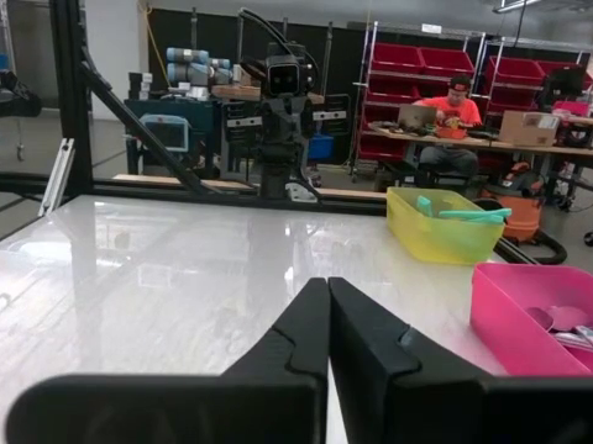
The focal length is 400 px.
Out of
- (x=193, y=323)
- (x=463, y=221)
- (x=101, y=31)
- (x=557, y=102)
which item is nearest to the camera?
(x=193, y=323)

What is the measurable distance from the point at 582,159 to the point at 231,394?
393.9 cm

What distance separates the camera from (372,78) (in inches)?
168.45

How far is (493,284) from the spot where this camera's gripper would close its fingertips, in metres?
0.337

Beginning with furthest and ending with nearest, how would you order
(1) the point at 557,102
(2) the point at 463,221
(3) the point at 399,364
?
(1) the point at 557,102
(2) the point at 463,221
(3) the point at 399,364

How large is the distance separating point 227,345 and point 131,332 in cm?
9.1

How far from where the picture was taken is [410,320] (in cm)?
43.6

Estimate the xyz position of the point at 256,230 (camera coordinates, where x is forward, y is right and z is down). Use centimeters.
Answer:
(65.2, -6.6, 1.3)

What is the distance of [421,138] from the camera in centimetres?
307.5

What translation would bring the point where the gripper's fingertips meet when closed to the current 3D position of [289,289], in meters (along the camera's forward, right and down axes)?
(0.366, -0.016, 0.061)

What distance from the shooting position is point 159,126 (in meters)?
2.729

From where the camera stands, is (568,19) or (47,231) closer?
(47,231)

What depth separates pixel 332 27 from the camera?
4170mm

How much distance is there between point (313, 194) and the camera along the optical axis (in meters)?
0.788

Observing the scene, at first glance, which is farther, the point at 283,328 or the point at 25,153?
the point at 25,153

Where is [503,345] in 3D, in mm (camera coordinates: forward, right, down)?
(369, 190, 114)

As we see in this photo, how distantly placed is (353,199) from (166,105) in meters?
2.306

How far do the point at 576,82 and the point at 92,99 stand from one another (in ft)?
14.423

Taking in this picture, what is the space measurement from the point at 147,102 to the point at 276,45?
7.887 feet

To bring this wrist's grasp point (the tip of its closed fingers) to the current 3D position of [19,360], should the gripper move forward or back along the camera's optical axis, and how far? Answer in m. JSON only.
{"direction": "forward", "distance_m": 0.207}

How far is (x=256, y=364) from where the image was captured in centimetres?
6.0

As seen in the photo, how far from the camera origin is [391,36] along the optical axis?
4194 millimetres

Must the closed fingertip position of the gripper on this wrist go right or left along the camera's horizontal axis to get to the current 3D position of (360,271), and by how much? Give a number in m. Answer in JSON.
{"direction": "right", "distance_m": 0.077}

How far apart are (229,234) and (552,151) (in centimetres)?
326.1

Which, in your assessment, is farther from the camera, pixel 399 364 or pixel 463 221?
pixel 463 221

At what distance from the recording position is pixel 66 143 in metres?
0.692

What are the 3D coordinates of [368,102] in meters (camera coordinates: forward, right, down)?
(4.340, 0.776, -1.285)
